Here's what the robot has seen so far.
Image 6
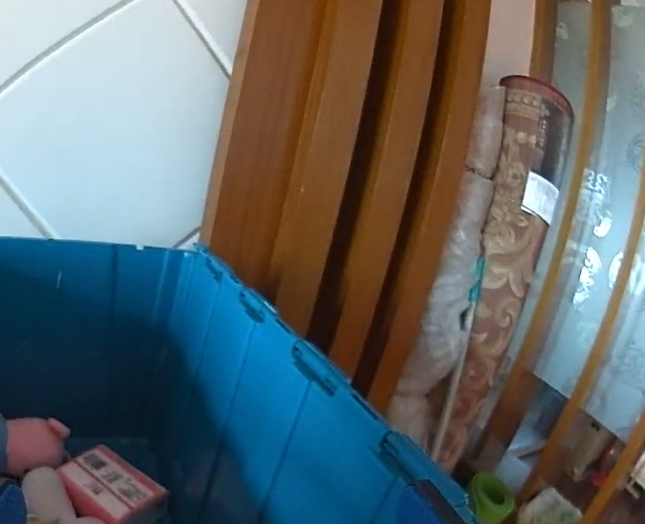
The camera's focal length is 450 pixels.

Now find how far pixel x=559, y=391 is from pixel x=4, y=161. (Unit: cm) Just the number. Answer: 139.8
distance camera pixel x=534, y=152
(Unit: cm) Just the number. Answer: 96.2
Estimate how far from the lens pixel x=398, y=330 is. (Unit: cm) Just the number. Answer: 91.6
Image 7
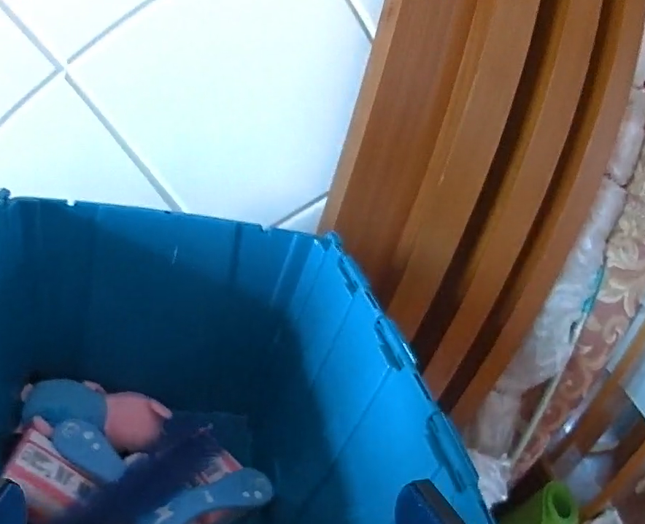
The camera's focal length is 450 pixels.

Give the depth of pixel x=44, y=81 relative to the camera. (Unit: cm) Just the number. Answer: 53.1
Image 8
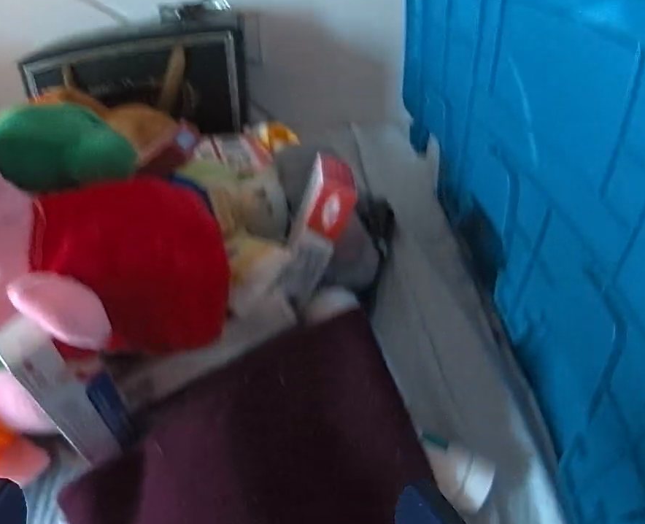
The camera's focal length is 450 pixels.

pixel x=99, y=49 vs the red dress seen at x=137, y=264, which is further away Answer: pixel x=99, y=49
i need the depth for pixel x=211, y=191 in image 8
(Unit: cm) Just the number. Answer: 32.0
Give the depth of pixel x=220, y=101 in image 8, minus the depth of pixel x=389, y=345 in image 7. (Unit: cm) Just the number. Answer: 13.0
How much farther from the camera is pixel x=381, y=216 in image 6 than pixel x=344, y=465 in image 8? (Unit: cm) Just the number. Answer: 60.1
